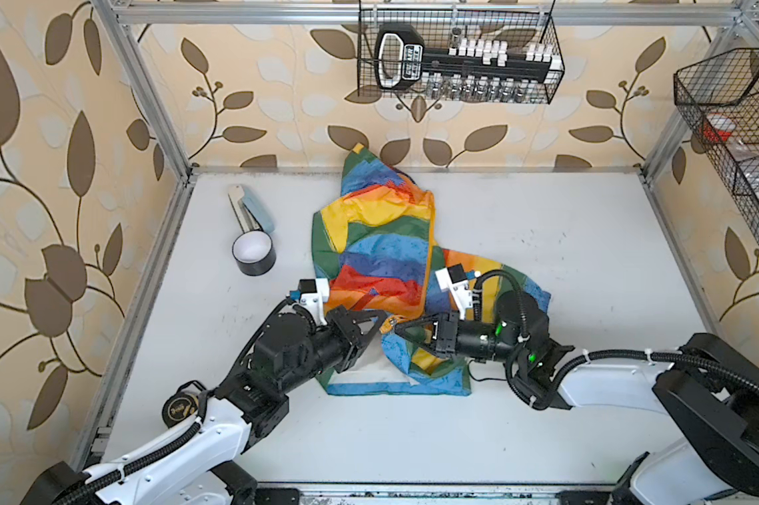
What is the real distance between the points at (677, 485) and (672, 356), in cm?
18.2
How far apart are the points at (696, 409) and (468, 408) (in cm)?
46.8
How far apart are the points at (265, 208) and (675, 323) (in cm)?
90.5
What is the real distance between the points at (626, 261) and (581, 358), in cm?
53.2
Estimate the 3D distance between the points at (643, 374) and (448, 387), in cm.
40.1
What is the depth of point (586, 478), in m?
0.798
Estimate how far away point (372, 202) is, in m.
1.094
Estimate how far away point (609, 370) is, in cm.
57.4
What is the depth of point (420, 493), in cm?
78.6
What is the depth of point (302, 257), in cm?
106.5
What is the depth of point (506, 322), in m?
0.663
